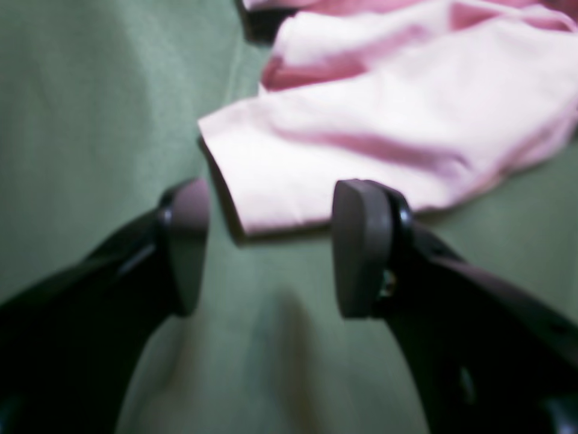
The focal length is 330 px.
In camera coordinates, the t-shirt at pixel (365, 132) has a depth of 17.2 centimetres.
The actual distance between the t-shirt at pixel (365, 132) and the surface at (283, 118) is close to 4.3 centimetres.
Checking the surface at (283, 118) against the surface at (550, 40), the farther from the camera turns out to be the surface at (550, 40).
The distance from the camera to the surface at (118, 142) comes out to 16.2 centimetres.
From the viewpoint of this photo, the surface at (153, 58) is 17.0 centimetres away.
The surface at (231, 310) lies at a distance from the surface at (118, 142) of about 10.2 centimetres.
